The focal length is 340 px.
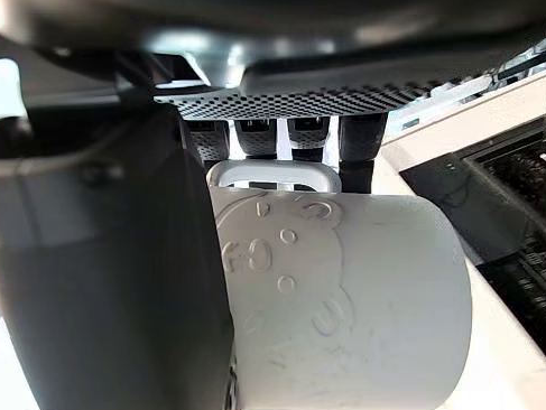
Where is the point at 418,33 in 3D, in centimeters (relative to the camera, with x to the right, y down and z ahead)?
(2.0, -2.3, 4.6)

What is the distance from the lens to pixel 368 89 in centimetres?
6.8

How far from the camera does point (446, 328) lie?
0.090 m

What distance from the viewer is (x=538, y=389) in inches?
10.93

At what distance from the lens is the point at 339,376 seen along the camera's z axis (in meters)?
0.087

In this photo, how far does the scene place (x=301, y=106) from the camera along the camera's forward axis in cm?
8.3

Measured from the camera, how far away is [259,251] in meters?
0.091

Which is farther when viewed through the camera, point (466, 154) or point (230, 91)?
point (466, 154)

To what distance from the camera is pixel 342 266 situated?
9.2 cm

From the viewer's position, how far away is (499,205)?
473mm

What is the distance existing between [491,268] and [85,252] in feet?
1.553

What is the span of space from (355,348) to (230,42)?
77 millimetres

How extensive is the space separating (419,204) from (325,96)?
2.15 inches

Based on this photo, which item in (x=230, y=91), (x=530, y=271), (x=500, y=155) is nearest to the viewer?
(x=230, y=91)

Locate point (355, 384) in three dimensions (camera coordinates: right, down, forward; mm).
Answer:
(22, 48, 88)

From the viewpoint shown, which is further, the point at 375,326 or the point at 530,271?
the point at 530,271

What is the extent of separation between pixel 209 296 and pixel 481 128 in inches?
26.80

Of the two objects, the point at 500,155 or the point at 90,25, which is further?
the point at 500,155

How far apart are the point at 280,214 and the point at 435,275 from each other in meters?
0.047

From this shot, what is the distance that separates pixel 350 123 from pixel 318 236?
0.043 metres

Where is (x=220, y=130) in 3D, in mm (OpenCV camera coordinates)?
(-19, -27, 124)

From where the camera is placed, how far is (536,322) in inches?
13.68

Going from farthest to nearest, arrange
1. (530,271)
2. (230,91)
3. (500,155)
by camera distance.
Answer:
1. (500,155)
2. (530,271)
3. (230,91)
